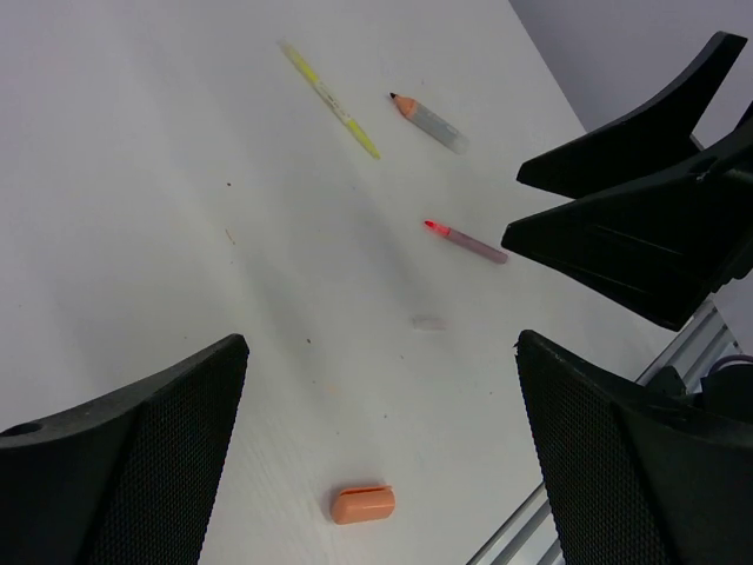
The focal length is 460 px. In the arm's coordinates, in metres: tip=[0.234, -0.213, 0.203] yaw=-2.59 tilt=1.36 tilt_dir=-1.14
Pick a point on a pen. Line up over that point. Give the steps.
Pen: at (288, 50)
Where the gripper would land: (234, 425)
Error right in the image ~ 0.002 m
Error up in the image ~ 0.346 m
Image right, in the arm's axes = (cos(yaw), sin(yaw)) = (cos(-2.59), sin(-2.59)) = (-0.852, -0.524)
Image up, in the arm's axes = (-sin(yaw), cos(yaw)) = (0.524, -0.852)
Move = error right * image right + error up * image up = 0.002 * (-0.852, -0.524) + 0.346 * (0.524, -0.852) = (0.180, -0.296) m
New position = tip + move = (0.234, -0.213) + (0.180, -0.296) = (0.414, -0.509) m
Distance to move = sqrt(0.180**2 + (-0.296)**2) = 0.346 m
Lined up before moving (within 0.02 m)? 0.346 >= 0.02, so no
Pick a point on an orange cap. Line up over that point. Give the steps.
Orange cap: at (365, 503)
Where the gripper would land: (234, 425)
Error right in the image ~ 0.089 m
Error up in the image ~ -0.046 m
Image right, in the arm's axes = (cos(yaw), sin(yaw)) = (cos(-2.59), sin(-2.59)) = (-0.852, -0.524)
Image up, in the arm's axes = (-sin(yaw), cos(yaw)) = (0.524, -0.852)
Move = error right * image right + error up * image up = 0.089 * (-0.852, -0.524) + (-0.046) * (0.524, -0.852) = (-0.100, -0.007) m
New position = tip + move = (0.234, -0.213) + (-0.100, -0.007) = (0.134, -0.220) m
Distance to move = sqrt((-0.100)**2 + (-0.007)**2) = 0.100 m
Lined up before moving (within 0.02 m)? 0.100 >= 0.02, so no
